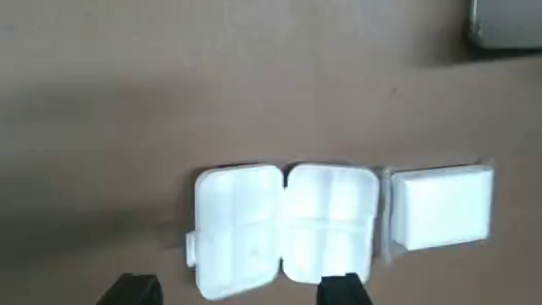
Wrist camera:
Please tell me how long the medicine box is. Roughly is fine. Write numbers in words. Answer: Sixteen centimetres
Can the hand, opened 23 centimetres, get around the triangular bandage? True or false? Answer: True
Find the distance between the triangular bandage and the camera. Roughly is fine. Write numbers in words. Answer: Thirty-six centimetres
